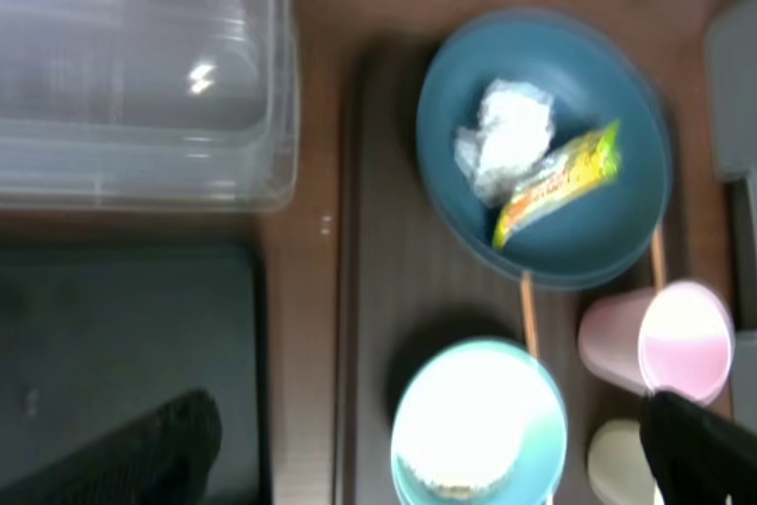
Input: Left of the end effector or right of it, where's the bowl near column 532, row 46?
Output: right
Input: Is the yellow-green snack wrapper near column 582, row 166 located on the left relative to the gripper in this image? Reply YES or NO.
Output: NO
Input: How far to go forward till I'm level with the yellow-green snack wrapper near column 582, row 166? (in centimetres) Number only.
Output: 28.1
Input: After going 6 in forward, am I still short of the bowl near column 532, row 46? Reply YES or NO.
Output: YES
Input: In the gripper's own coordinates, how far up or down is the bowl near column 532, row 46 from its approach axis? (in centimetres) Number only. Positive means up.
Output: 6.1
